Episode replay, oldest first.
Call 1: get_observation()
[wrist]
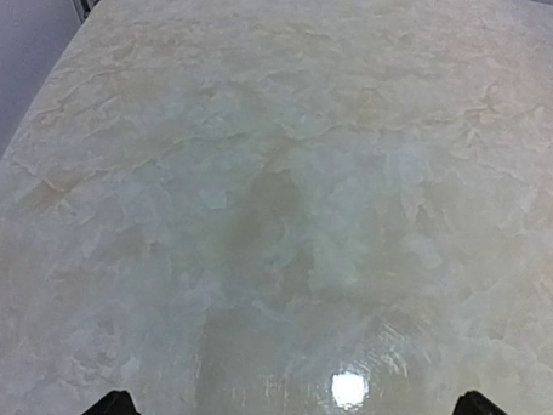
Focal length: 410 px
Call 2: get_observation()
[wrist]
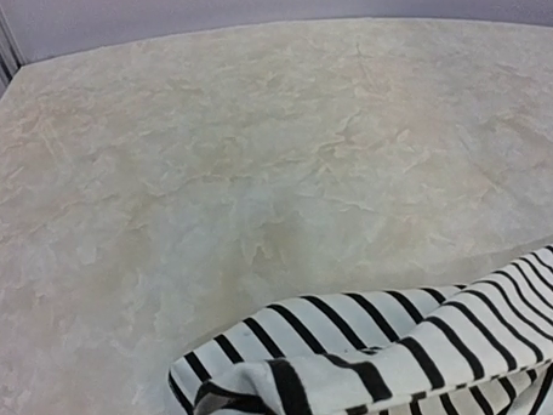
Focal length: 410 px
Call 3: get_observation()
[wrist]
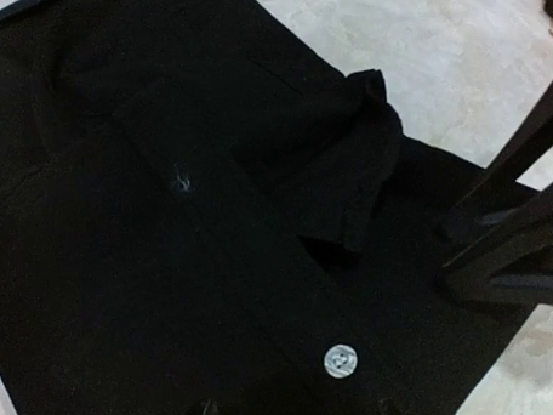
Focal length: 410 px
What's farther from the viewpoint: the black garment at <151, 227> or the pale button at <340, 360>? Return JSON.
{"estimate": "black garment"}

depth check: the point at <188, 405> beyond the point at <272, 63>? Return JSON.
{"estimate": false}

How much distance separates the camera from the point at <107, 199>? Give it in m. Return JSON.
{"estimate_m": 0.164}

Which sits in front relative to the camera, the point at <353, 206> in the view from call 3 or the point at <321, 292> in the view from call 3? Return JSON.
{"estimate": "point at <321, 292> in the view from call 3"}

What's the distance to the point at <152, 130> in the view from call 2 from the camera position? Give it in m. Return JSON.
{"estimate_m": 0.350}

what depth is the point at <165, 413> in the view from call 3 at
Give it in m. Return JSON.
{"estimate_m": 0.133}

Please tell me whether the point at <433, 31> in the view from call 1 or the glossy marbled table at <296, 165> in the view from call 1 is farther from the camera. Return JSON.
{"estimate": "point at <433, 31> in the view from call 1"}

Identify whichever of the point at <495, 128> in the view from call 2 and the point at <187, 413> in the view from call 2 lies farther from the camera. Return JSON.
{"estimate": "point at <495, 128> in the view from call 2"}

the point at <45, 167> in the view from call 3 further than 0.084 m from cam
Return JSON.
{"estimate": true}

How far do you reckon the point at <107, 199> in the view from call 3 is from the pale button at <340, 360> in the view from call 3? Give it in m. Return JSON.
{"estimate_m": 0.112}

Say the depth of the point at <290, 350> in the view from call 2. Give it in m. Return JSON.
{"estimate_m": 0.217}

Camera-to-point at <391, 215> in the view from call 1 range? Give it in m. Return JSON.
{"estimate_m": 0.236}

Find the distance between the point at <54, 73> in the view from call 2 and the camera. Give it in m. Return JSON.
{"estimate_m": 0.434}

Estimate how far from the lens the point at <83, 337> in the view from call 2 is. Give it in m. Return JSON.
{"estimate_m": 0.237}

